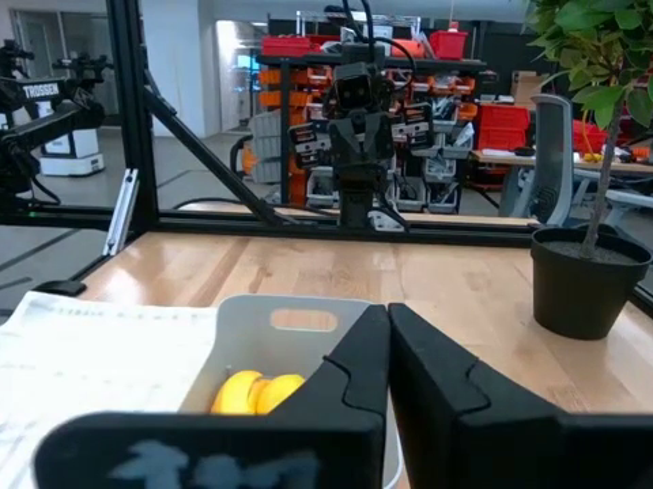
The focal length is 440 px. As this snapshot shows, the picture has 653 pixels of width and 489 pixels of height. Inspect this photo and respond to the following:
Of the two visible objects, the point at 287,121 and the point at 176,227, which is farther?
the point at 287,121

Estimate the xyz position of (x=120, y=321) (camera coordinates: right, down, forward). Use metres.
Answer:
(-0.215, 0.080, 0.465)

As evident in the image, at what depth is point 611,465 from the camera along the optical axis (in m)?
0.034

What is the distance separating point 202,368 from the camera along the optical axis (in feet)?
1.109

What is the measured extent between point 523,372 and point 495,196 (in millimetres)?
3280

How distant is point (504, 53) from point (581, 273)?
352.1 centimetres

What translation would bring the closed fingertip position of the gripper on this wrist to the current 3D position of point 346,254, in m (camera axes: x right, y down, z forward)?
(0.018, -0.002, 0.589)

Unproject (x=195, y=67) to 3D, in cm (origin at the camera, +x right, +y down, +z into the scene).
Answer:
(-149.5, -202.7, 504.2)

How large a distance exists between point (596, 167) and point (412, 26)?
3.953ft

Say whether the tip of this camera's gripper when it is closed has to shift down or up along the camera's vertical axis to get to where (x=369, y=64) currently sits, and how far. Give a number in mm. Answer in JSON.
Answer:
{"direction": "up", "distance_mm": 257}

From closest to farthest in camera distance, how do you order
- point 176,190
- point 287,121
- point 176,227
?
1. point 176,227
2. point 287,121
3. point 176,190

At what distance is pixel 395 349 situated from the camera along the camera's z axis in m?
0.083

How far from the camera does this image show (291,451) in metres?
0.034

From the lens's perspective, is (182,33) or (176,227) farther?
(182,33)

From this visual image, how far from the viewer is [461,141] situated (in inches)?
84.77

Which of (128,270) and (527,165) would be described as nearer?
(128,270)

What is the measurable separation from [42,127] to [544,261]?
2.511ft

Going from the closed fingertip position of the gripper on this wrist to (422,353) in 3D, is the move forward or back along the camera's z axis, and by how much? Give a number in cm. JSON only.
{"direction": "back", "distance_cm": 3.4}

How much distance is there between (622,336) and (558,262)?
131mm

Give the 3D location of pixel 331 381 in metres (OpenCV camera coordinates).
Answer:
(0.001, 0.020, 0.065)

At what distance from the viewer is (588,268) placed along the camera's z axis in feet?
1.469

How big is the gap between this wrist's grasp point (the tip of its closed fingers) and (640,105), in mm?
398

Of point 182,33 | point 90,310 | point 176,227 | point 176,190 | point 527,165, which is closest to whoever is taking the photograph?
point 90,310

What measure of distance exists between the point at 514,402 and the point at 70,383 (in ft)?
1.308

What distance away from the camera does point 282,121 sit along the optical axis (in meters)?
2.549

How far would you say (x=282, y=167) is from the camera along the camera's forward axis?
259.4 centimetres

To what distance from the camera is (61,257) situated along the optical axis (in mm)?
2653
